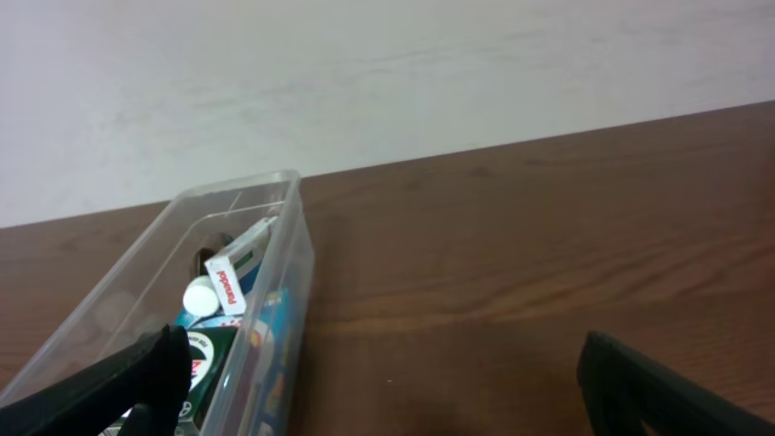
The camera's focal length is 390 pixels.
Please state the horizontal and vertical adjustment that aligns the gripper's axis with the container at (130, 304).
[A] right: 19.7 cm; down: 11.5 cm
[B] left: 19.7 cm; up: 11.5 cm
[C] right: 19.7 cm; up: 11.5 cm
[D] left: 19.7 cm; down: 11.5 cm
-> D
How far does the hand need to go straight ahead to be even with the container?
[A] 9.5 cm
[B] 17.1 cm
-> B
